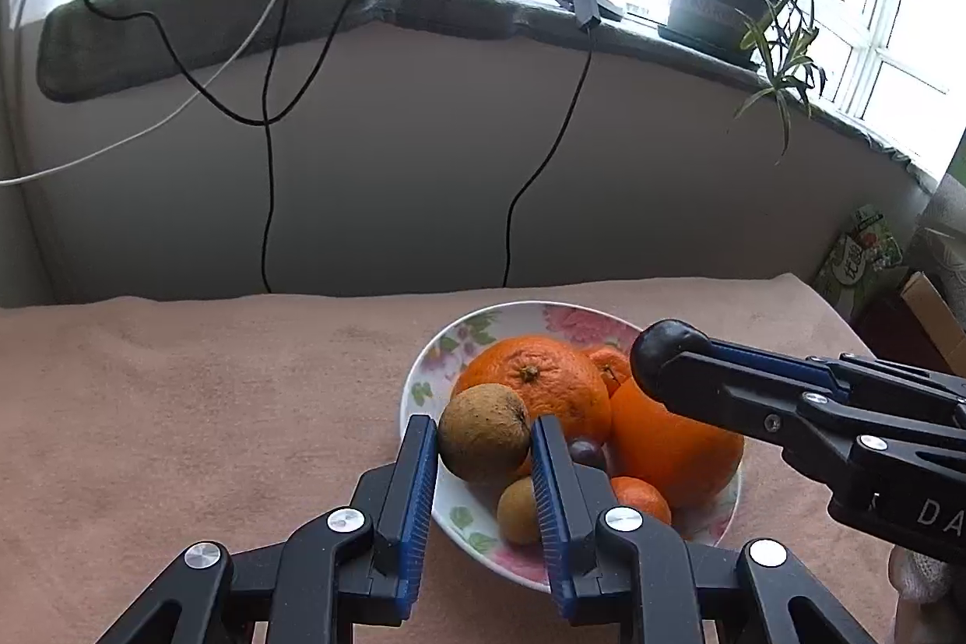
- Is the small brown fruit @ column 483, row 429 more than 2 inches wide from edge to edge?
= No
- Camera-relative depth: does the small brown fruit @ column 483, row 429 move closer or farther to get to the plate @ column 465, row 510?
= farther
